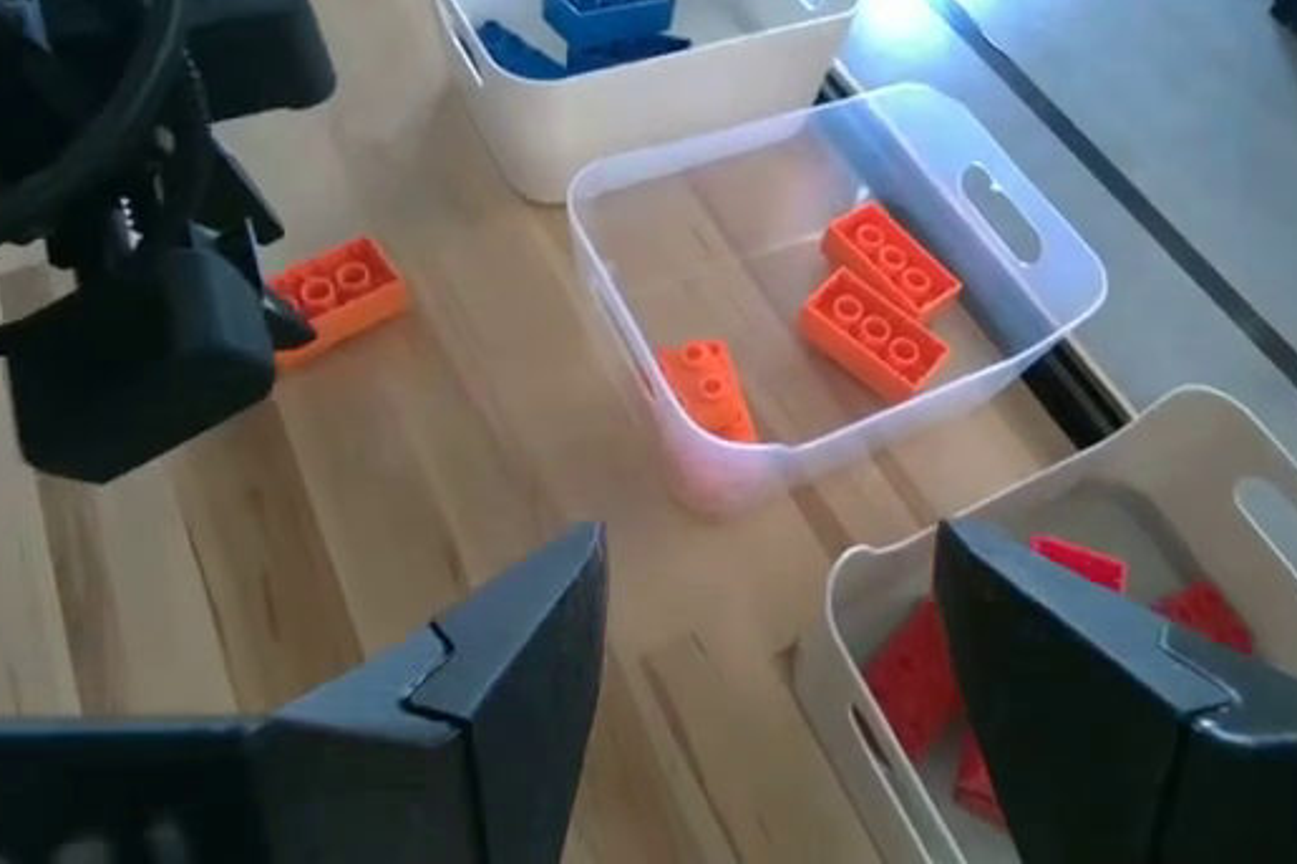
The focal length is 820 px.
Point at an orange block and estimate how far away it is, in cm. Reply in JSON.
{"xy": [870, 245], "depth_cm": 40.4}
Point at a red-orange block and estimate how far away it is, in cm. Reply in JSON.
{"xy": [343, 285], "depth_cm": 35.2}
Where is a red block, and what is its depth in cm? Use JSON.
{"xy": [907, 671], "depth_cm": 30.4}
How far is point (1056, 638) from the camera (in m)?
0.076
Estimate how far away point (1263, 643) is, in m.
0.333
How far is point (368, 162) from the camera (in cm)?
41.5
